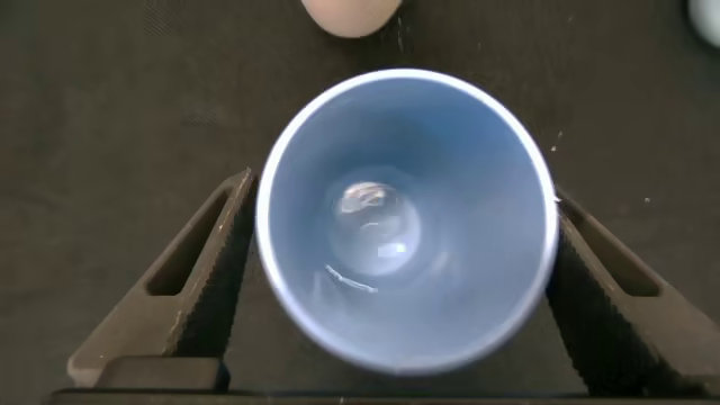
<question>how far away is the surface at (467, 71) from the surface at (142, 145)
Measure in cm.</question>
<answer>18.6 cm</answer>
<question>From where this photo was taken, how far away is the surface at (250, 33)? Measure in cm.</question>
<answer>20.9 cm</answer>
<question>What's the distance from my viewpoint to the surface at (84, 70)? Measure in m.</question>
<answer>0.204 m</answer>
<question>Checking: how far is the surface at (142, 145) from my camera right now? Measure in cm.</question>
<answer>19.8 cm</answer>
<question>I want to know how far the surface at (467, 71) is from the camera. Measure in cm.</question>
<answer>20.7 cm</answer>
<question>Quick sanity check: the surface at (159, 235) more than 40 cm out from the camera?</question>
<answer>No</answer>
